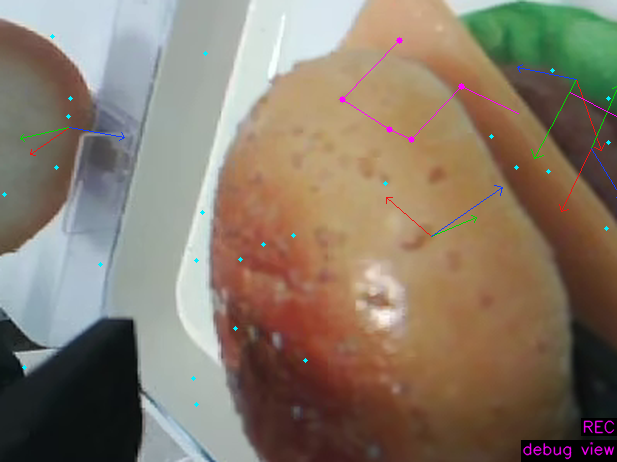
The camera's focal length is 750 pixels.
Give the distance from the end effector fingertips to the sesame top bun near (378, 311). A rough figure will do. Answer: 35 millimetres
